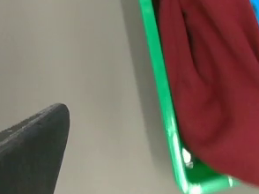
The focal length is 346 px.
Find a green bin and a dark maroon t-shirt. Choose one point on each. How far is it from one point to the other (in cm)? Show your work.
Green bin: pixel (161, 77), depth ≈ 32.6 cm
Dark maroon t-shirt: pixel (205, 42), depth ≈ 31.0 cm
Offset across the image ≈ 5.2 cm
Depth offset = 32.6 - 31.0 = 1.6 cm
Straight-line distance = √(offset across the image² + depth offset²) = √(5.2² + 1.6²) = 5.4 cm
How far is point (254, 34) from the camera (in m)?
0.294
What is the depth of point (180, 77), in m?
0.321
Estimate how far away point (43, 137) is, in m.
0.119
